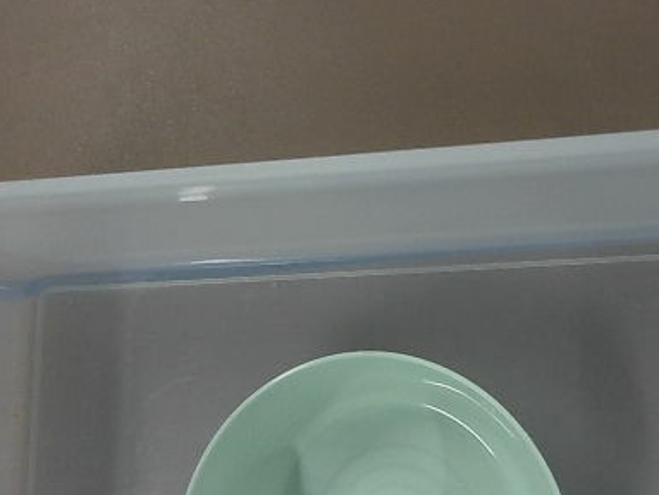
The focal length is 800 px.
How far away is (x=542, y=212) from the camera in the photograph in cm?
23.6

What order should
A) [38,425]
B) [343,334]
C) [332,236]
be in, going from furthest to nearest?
1. [38,425]
2. [343,334]
3. [332,236]

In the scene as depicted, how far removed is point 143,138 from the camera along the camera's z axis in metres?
0.325

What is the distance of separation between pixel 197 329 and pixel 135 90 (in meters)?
0.100

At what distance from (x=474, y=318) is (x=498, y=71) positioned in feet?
0.300

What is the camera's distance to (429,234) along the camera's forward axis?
266mm

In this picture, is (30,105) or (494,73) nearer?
(494,73)

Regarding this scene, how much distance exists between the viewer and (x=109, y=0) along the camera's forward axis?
339 mm

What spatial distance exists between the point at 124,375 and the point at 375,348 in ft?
0.320

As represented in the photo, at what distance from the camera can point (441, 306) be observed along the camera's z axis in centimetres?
28.2

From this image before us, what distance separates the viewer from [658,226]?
9.90 inches

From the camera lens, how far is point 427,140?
293 millimetres

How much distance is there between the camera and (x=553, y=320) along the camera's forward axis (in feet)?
0.887

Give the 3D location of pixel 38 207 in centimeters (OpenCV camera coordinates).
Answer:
(-8.1, -1.1, 23.3)

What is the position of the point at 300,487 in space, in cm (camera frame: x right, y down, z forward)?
(-1.0, 8.3, 28.0)

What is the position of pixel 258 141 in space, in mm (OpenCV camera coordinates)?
(-27, -41, 311)

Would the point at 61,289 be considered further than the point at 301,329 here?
Yes

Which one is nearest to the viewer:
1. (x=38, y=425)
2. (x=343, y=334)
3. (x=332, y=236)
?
(x=332, y=236)

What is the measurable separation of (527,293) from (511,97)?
7.2cm

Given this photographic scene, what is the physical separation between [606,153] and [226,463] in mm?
155

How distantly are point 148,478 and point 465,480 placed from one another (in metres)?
0.117

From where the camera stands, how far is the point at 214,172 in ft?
0.678

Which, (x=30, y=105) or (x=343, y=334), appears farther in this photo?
(x=30, y=105)
